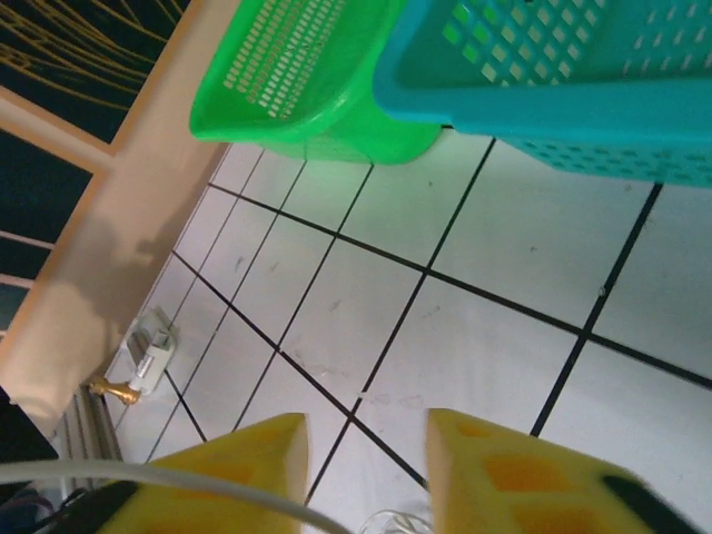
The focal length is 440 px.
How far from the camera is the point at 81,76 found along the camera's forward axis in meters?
0.531

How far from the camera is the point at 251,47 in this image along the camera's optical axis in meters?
0.420

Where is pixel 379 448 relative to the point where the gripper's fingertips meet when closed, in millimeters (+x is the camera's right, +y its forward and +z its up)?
(11, 152, -65)

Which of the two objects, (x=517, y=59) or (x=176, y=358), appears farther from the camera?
(x=176, y=358)

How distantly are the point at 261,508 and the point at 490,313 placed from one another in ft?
0.627

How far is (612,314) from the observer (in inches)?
7.47

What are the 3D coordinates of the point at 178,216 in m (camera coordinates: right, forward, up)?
(-0.259, 0.641, 0.081)

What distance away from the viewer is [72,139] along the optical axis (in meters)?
0.544

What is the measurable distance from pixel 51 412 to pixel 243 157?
458 mm

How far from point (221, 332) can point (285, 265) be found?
95 millimetres

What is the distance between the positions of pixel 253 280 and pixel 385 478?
22.8 cm

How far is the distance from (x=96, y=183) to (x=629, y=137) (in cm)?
62.3

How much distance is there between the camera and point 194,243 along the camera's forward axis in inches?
21.16

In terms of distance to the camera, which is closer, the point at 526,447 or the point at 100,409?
the point at 526,447

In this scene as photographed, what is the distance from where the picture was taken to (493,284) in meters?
0.235

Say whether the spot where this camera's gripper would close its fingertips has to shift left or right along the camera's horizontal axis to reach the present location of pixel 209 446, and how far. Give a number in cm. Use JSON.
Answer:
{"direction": "left", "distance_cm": 2.7}

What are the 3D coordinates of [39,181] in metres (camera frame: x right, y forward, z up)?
(-0.390, 0.536, 0.111)

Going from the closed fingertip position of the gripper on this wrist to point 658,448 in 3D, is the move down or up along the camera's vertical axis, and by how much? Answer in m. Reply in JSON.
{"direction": "down", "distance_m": 0.032}

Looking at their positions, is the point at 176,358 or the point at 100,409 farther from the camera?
the point at 100,409

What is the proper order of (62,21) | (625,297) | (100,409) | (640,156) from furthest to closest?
1. (100,409)
2. (62,21)
3. (625,297)
4. (640,156)

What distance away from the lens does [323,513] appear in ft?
0.832

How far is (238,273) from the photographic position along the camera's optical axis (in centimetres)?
43.1

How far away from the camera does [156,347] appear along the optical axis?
446mm

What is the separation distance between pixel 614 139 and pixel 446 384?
0.154m

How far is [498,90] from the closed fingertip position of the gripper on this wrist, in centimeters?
11.1

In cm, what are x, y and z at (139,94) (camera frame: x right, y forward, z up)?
(-28.3, 57.1, 23.3)

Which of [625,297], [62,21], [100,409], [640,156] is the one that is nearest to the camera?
[640,156]
